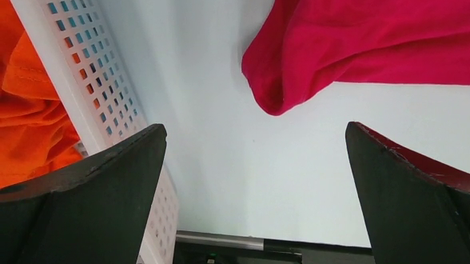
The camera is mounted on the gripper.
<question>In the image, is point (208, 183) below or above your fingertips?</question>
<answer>below</answer>
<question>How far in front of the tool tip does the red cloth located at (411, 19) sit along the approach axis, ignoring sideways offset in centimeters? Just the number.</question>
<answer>9.5</answer>
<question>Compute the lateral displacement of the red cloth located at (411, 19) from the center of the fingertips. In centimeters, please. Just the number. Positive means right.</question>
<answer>10.9</answer>
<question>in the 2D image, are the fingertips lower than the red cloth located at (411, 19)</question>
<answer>yes</answer>
